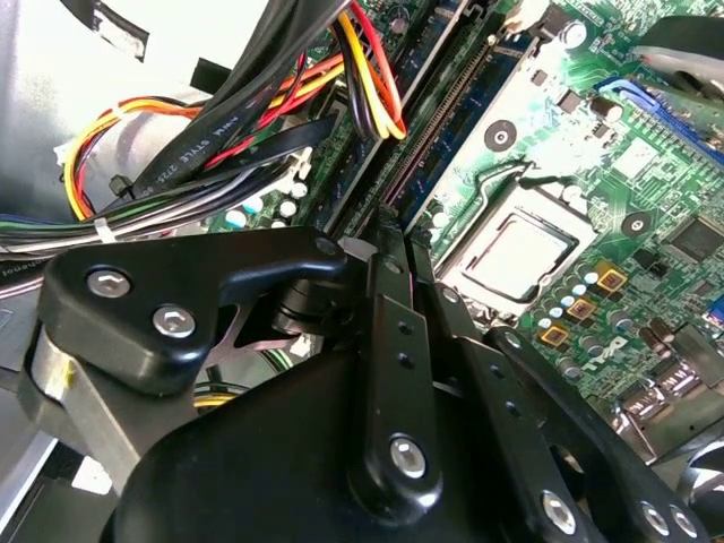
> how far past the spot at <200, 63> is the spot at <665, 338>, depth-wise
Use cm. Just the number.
10.1
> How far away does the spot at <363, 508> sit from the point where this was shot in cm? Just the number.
6.1
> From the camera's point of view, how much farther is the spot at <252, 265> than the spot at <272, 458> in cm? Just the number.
3.2
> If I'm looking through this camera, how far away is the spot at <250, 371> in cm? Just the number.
23.9
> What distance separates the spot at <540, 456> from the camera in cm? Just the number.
7.5
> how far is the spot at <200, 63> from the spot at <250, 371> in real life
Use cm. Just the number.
16.9
